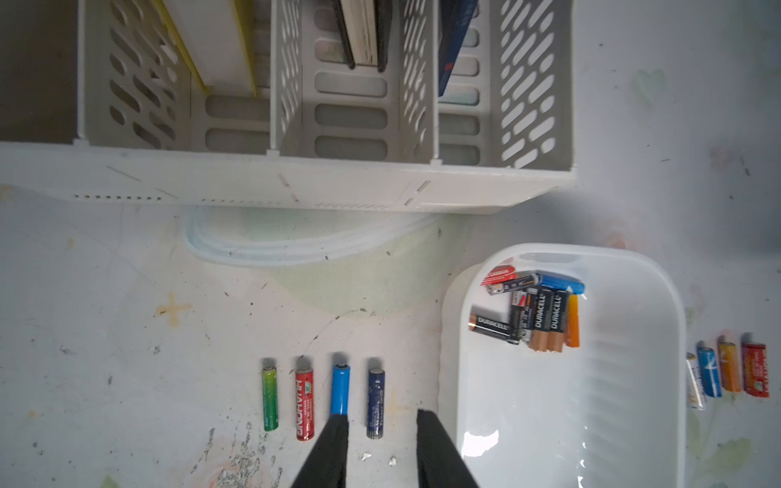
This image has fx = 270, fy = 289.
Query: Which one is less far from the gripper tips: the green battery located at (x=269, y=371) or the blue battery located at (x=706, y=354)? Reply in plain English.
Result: Nearer: the green battery
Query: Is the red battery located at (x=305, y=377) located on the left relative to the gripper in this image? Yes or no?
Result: yes
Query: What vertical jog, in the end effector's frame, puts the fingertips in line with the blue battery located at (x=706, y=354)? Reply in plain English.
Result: The up/down move of the end effector in its own frame that lines it up with the blue battery located at (x=706, y=354) is 10.6 centimeters down.
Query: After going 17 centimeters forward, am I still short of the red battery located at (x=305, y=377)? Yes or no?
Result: no
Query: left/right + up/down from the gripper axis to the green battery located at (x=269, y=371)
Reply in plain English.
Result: Move the gripper 8.5 centimeters left and 7.6 centimeters down.
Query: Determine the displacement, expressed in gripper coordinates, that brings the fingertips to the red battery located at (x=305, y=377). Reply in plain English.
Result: The TCP reaches the red battery located at (x=305, y=377) after a tool-frame translation of 5.8 centimeters left, 7.9 centimeters down and 8.4 centimeters forward.
